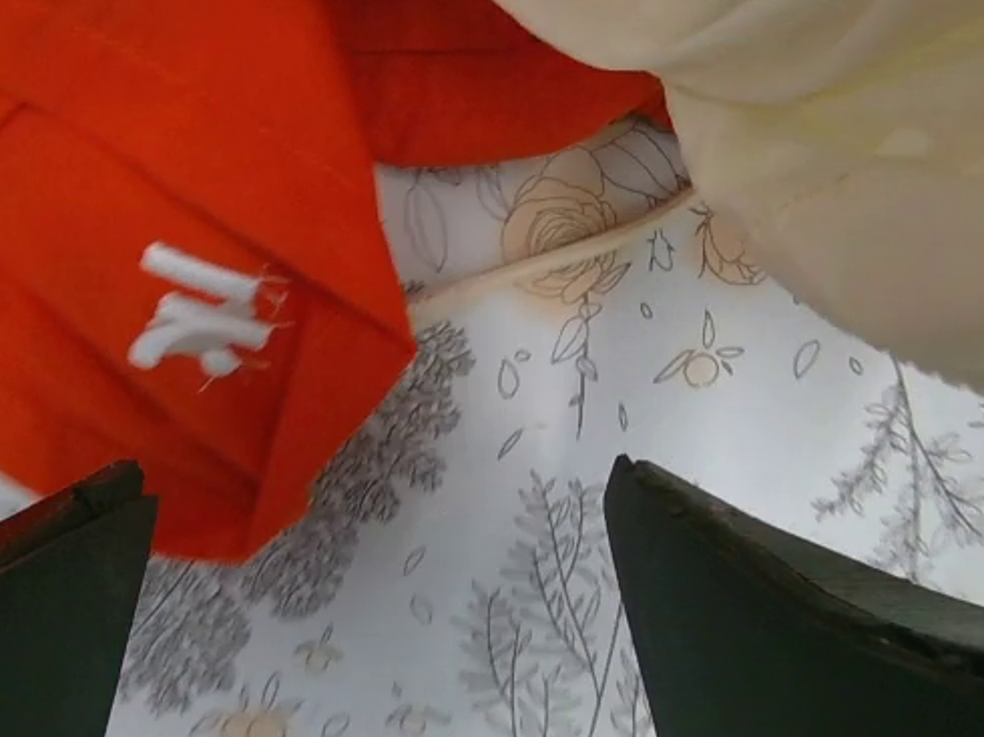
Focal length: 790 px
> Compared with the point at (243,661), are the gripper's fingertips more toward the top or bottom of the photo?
top
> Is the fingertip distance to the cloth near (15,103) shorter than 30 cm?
yes
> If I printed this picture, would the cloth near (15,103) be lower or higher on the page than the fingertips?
higher
